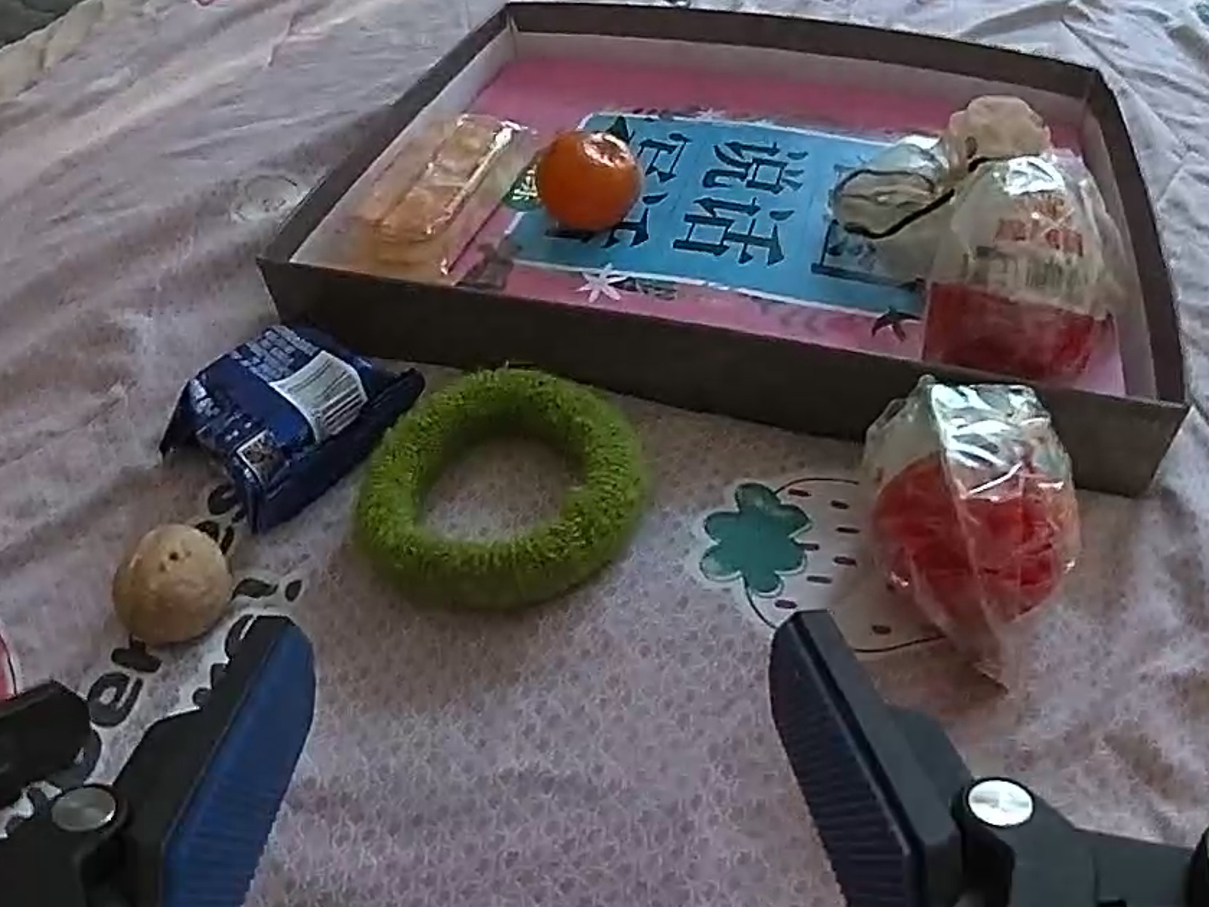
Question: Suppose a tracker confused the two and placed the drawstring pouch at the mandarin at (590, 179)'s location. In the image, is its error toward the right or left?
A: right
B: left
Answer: B

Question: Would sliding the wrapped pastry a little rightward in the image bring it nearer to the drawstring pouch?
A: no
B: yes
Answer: B

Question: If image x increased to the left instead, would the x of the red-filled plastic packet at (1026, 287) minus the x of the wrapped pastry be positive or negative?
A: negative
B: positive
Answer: A

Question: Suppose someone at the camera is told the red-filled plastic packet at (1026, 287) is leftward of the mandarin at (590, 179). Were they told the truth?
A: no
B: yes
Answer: A

